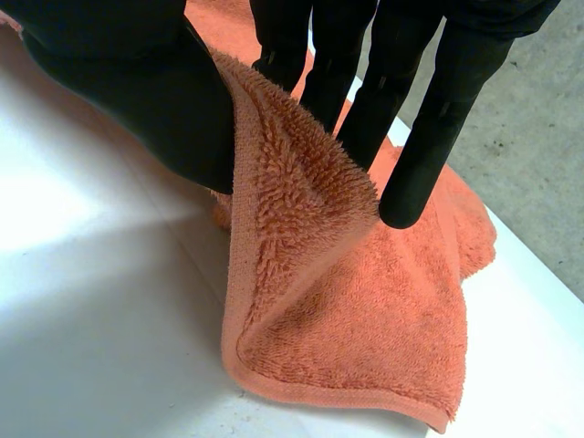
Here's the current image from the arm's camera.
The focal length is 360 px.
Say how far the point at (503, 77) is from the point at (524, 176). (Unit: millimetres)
153 millimetres
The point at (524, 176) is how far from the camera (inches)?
21.3 inches
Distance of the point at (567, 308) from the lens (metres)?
0.446 metres
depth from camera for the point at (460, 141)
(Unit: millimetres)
584 millimetres
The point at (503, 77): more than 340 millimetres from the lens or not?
Yes
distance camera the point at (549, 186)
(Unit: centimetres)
52.6 centimetres
